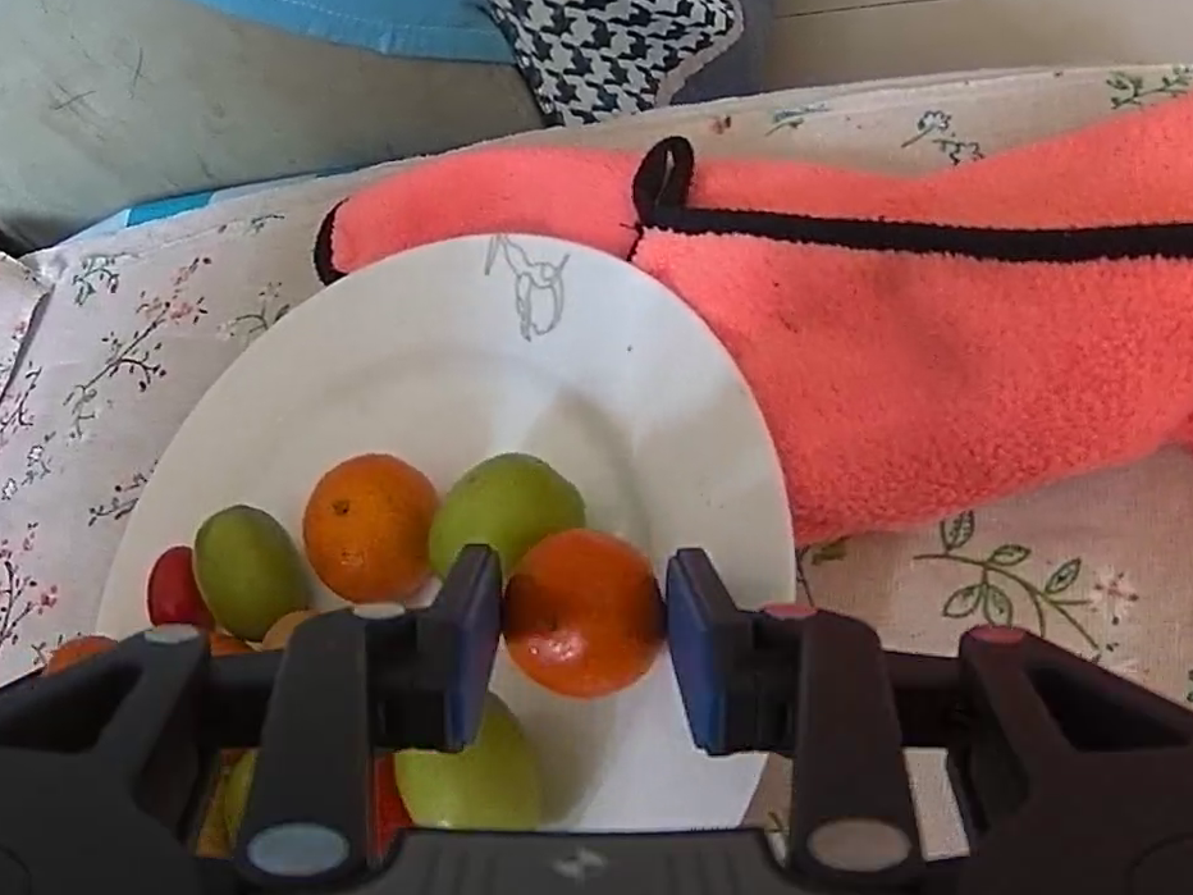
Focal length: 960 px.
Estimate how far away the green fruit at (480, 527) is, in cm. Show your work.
Real size ≈ 3.3 cm
Edge pixels: (431, 560), (560, 475)
Apparent size = √((560 - 431)² + (560 - 475)²) = 154 px
Distance from the camera = focal length × real size / apparent size = 960 × 3.3 / 154 = 20.6 cm
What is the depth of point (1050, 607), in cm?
16.6
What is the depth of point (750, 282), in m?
0.203
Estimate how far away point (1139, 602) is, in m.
0.158
